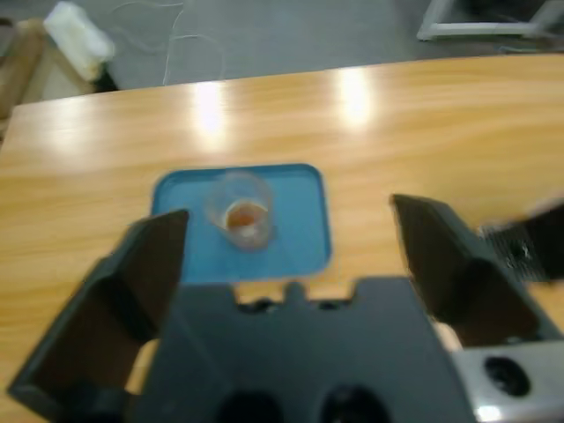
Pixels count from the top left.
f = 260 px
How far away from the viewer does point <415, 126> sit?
40.5 cm or so.
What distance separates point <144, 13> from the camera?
Point <144, 13> sits about 168.8 cm away.
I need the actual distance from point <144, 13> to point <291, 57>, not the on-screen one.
Approximately 107.4 cm.
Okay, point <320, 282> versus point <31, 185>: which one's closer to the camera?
Point <320, 282> is closer.
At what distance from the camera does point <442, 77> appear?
Roughly 43.7 cm from the viewpoint.
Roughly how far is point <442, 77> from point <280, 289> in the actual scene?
Best guess: 44.0 cm.
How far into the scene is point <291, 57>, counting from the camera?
Depth: 150.7 cm.
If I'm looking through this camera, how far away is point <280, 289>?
That's 32.4 cm.
